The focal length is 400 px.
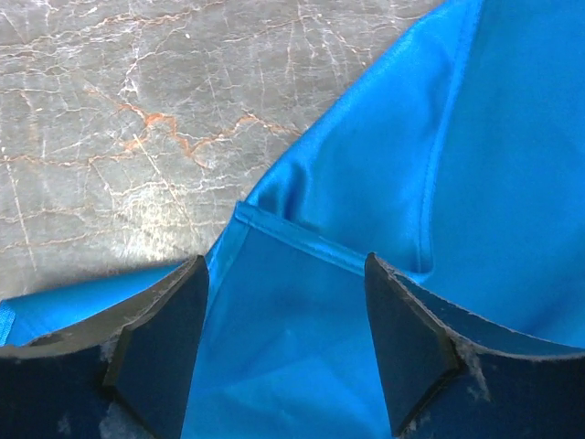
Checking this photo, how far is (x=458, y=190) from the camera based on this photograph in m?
0.20

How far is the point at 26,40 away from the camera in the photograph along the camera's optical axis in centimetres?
20.2

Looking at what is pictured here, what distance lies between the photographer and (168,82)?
0.20 meters

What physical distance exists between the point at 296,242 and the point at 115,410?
0.448 feet

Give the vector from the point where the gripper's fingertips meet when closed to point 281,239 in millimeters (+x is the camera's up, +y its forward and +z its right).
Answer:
(7, 50, -3)

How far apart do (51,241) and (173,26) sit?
13.0 cm

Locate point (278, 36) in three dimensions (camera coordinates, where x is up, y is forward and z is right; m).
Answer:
(0.093, 0.200, -0.007)

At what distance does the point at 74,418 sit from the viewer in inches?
2.32

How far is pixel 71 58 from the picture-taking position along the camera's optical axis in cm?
20.2

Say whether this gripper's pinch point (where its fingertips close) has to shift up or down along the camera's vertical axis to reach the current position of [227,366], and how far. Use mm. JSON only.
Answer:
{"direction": "down", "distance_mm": 60}

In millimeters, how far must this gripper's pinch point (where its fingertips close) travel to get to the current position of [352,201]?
66

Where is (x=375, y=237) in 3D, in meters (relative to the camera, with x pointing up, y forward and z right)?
(-0.009, 0.202, 0.042)

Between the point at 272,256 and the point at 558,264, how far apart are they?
0.15 meters

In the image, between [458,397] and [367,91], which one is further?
[367,91]

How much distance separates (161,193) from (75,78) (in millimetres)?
74

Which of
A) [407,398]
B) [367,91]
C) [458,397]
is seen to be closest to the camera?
[458,397]

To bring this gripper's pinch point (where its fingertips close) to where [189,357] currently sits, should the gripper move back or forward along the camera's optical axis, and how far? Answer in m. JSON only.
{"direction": "back", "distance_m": 0.030}

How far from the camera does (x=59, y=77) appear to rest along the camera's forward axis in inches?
8.01

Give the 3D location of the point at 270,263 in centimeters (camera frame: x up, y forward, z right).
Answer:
(-2.3, 20.3, -1.1)

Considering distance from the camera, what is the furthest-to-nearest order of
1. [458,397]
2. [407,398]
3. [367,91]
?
[367,91] → [407,398] → [458,397]

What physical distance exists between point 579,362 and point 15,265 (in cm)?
24.8

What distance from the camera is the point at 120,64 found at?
0.664 ft

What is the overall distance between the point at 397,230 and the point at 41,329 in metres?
0.18

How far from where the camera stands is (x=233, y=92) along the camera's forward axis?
202 mm

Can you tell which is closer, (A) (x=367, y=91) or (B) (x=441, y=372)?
(B) (x=441, y=372)

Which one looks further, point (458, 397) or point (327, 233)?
point (327, 233)

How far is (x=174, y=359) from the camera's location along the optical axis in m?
0.10
